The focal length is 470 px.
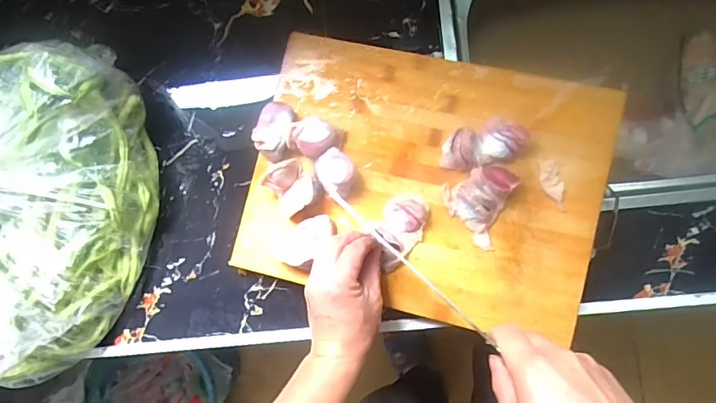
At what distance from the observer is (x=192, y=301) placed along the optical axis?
1.772 ft

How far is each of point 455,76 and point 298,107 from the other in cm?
17.3

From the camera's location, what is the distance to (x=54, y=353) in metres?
0.49

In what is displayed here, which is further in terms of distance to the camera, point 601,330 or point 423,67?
point 601,330

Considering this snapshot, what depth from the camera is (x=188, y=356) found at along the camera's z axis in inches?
40.12

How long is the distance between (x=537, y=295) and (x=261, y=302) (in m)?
0.30

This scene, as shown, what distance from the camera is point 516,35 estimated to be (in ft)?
2.19

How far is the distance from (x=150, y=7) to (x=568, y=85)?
0.48 m

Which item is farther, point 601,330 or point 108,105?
point 601,330

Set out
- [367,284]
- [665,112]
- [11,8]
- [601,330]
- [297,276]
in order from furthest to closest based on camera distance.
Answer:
[601,330] > [665,112] > [11,8] > [297,276] > [367,284]

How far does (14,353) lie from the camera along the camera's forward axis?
45.3cm

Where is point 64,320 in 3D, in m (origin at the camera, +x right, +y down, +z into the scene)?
(-0.306, 0.124, 0.485)

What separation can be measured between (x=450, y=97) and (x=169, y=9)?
34.2 centimetres

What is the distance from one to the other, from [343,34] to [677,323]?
1159mm

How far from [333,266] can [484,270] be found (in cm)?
16.4

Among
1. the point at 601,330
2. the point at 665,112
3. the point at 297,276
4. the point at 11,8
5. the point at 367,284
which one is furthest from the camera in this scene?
the point at 601,330

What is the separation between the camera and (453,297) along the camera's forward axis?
0.49 meters

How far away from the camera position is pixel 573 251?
1.573 ft

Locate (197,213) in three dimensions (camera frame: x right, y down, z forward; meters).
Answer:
(-0.188, 0.015, 0.545)

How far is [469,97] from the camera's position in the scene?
49.6 centimetres

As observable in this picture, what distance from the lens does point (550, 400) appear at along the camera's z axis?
0.30 meters

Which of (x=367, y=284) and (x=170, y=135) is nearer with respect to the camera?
(x=367, y=284)

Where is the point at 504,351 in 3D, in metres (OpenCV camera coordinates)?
(0.106, 0.108, 0.336)
